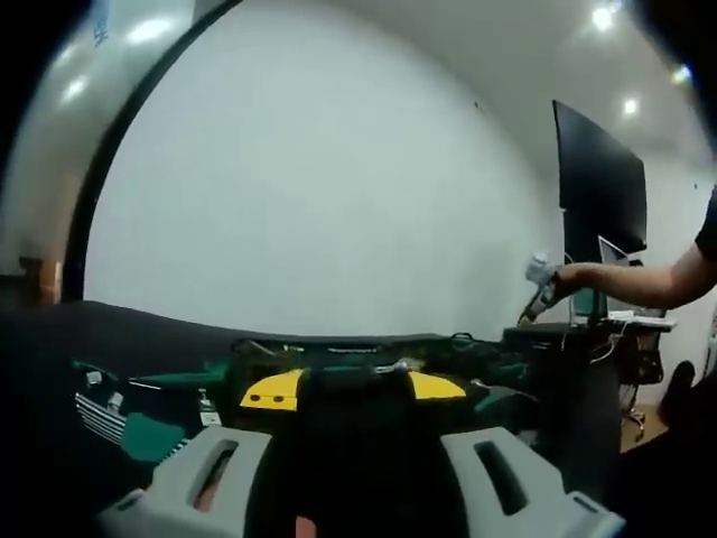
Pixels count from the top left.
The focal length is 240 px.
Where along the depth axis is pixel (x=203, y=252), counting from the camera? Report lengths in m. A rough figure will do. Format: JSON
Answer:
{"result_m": 0.49}
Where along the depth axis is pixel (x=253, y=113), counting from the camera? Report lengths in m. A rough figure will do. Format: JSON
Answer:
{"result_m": 0.54}
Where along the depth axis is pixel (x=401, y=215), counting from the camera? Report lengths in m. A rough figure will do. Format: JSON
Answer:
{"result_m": 0.82}
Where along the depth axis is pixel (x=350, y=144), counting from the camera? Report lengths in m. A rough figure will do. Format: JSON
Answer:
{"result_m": 0.72}
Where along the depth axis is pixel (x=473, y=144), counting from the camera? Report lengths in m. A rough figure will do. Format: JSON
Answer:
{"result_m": 1.13}
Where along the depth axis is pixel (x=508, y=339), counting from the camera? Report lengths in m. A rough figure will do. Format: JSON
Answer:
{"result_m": 1.22}
